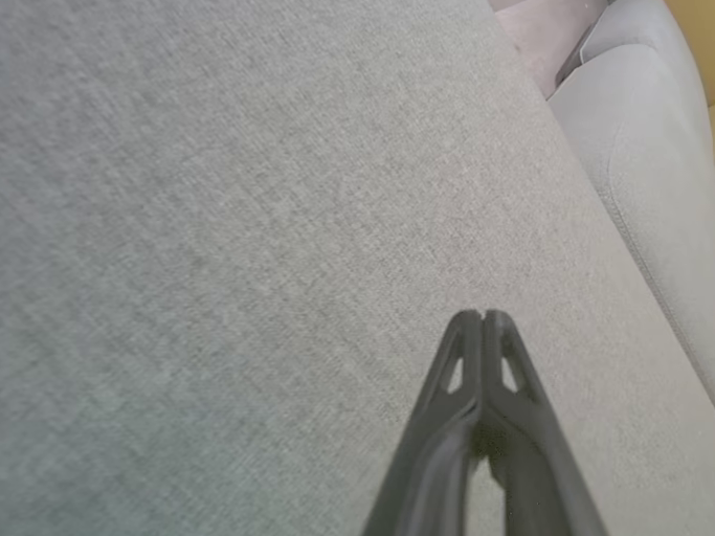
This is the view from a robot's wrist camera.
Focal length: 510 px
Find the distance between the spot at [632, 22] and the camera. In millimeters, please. Approximately 1551 millimeters.
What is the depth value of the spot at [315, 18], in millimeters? Approximately 196 millimeters.
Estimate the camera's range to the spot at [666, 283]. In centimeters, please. Approximately 57.0 centimeters.
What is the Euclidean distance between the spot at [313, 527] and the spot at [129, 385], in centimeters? Approximately 5.6 centimeters.
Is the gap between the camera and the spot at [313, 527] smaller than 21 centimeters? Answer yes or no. Yes.
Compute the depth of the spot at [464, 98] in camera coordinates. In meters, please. Approximately 0.251 meters.
